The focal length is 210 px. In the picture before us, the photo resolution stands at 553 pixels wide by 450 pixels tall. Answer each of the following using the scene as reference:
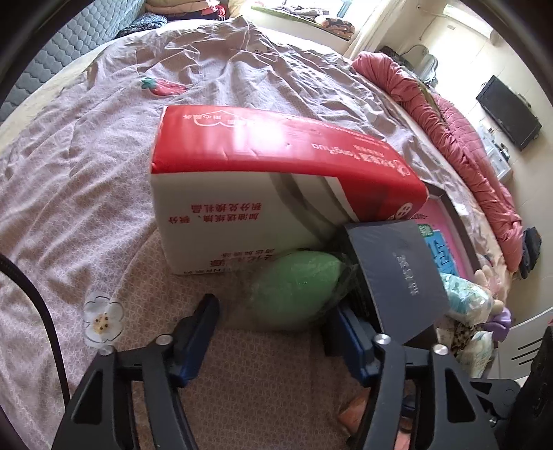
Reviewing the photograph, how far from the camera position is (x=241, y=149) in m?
0.08

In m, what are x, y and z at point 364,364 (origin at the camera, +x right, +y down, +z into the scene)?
(0.034, 0.047, 0.066)

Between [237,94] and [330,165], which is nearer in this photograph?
[330,165]

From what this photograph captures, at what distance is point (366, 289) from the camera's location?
98 mm

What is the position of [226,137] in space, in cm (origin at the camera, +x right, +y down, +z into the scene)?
(-2.0, -4.4, 7.9)

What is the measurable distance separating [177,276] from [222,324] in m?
0.04

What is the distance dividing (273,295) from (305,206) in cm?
4.9

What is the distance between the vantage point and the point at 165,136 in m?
0.07

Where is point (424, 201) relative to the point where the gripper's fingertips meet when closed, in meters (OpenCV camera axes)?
(0.115, -0.065, 0.001)

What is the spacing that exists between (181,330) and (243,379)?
5.4 centimetres

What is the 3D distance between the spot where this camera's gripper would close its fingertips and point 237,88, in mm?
294

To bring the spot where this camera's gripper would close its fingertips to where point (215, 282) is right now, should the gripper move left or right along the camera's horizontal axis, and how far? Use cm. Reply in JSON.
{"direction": "left", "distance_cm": 3.6}

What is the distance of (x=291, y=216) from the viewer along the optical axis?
9.6 centimetres

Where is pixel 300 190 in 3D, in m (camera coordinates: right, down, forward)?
(0.011, -0.021, 0.087)

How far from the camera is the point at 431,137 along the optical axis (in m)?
0.63

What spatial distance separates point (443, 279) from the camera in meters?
0.14

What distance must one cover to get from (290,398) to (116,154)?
0.768 ft

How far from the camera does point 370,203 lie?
0.359ft

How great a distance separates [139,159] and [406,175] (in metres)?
0.21

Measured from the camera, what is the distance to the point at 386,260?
0.11 metres

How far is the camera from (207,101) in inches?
8.75

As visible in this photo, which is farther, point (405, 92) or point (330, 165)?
point (405, 92)

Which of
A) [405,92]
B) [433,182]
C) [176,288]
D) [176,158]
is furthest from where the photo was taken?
[405,92]

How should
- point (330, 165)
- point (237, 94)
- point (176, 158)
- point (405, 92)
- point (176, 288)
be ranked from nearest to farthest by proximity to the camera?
point (176, 158) < point (330, 165) < point (176, 288) < point (237, 94) < point (405, 92)

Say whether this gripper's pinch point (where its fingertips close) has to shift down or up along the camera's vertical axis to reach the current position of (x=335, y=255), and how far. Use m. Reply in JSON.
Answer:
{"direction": "up", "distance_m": 0.027}

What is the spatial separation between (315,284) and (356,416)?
0.10 metres

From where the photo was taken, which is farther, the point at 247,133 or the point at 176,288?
the point at 176,288
